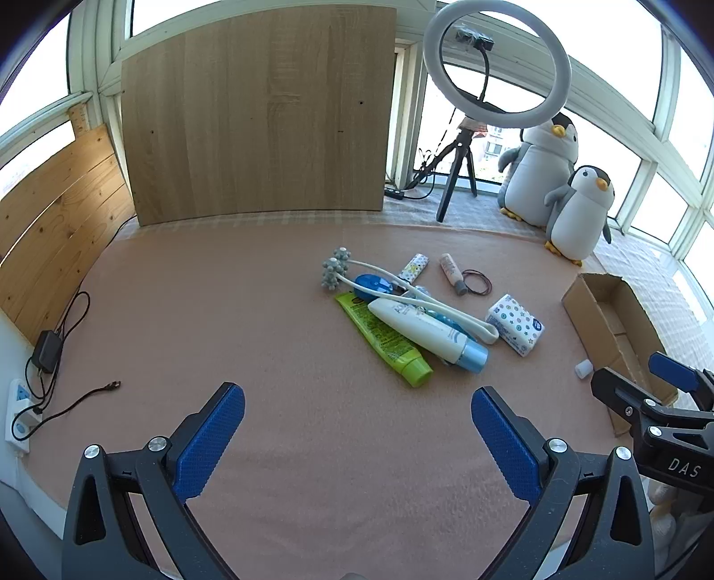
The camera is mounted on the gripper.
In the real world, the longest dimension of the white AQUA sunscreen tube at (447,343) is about 142 mm.
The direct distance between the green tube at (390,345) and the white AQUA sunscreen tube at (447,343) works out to 62 mm.
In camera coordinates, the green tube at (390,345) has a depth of 297 mm.
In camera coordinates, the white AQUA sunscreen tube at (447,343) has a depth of 275 mm.
